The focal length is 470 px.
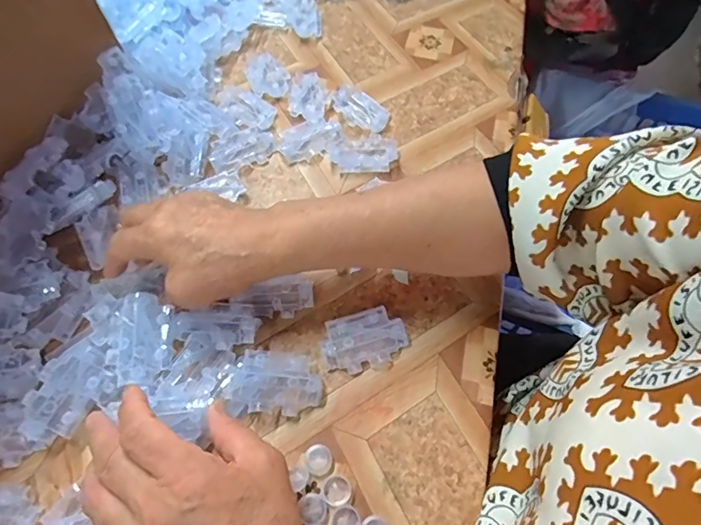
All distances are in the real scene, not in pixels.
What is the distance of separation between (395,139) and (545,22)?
59.1 cm

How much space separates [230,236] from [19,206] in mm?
208

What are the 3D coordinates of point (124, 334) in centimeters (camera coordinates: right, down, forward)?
(-16.6, 5.3, 34.7)

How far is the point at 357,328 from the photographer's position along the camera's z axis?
379 mm

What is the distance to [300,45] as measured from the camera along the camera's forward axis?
1.906 ft

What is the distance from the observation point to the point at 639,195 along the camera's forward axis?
25.8 cm

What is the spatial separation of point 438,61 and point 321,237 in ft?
1.178

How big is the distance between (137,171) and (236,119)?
0.388 ft

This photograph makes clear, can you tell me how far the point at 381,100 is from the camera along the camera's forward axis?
0.539 m

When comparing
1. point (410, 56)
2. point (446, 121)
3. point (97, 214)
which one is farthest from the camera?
point (410, 56)

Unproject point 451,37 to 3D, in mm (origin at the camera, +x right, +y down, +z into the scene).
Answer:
(128, -285, 597)

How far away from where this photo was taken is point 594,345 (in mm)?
287

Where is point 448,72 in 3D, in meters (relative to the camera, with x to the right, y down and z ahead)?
(0.115, -0.224, 0.556)

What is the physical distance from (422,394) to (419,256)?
109 millimetres

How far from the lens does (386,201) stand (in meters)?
0.336

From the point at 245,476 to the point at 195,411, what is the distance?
0.073 meters

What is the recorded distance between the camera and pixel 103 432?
0.297 meters

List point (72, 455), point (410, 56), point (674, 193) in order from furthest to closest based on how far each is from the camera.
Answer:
1. point (410, 56)
2. point (72, 455)
3. point (674, 193)

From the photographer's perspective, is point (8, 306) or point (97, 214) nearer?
point (8, 306)

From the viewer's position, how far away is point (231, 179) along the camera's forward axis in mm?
458

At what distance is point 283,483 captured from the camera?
0.281 metres

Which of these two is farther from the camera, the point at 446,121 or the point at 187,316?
the point at 446,121

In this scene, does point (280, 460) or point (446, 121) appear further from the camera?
point (446, 121)
